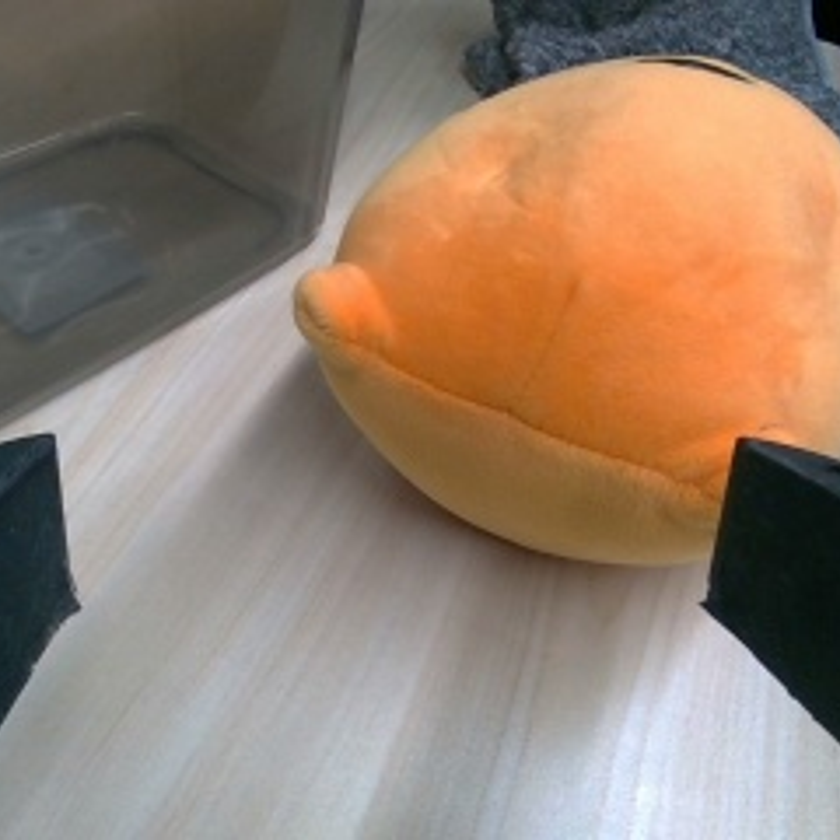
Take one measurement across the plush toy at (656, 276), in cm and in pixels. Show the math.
Actual size ≈ 12.3 cm
Endpoints: (404, 471), (834, 141)
Size in the image = sqrt((834 - 404)^2 + (471 - 141)^2) = 542 px
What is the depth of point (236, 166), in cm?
23.0
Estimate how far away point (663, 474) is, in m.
0.141
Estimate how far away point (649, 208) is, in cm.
14.5
